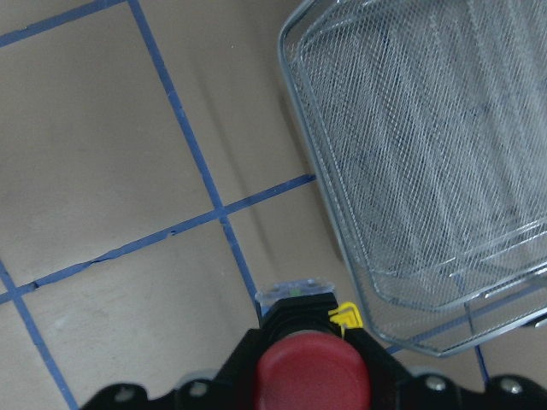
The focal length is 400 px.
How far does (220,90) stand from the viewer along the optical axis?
0.42m

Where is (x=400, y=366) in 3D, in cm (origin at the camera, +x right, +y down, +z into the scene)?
(3.8, 5.0, 12.2)

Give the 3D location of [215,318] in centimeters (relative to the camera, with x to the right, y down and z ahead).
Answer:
(-6.9, 13.2, 46.2)

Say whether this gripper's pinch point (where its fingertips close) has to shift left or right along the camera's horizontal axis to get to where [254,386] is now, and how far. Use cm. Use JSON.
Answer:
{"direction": "left", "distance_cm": 1.9}

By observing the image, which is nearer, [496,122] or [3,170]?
[3,170]

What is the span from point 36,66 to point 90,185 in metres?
0.13

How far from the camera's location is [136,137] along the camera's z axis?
42.0 centimetres

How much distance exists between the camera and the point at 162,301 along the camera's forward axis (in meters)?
0.45

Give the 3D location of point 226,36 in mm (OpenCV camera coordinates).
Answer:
(-52, -177, 416)

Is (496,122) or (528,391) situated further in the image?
(496,122)

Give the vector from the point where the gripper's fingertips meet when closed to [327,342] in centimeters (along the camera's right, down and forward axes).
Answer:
(0.6, -1.2, -2.8)

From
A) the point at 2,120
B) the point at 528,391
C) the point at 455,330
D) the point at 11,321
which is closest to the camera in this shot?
the point at 528,391

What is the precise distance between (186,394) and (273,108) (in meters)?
0.36

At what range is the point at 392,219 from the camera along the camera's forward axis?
17.13 inches

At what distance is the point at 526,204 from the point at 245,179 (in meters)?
0.32

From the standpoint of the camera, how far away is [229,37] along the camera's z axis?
417 mm

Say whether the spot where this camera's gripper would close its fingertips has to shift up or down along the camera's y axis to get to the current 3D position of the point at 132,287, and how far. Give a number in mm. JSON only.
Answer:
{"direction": "down", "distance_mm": 35}

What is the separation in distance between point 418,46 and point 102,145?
34.6 cm

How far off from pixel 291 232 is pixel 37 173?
0.910ft

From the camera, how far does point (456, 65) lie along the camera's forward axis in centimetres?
42.4

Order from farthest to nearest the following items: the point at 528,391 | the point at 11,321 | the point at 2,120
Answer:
the point at 11,321 → the point at 2,120 → the point at 528,391

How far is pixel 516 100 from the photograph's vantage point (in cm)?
43.9

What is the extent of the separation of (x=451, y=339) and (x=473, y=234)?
149mm

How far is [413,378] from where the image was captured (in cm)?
11.2

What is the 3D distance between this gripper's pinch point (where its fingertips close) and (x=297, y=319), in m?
0.01

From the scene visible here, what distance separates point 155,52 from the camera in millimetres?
410

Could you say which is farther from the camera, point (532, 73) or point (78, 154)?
point (532, 73)
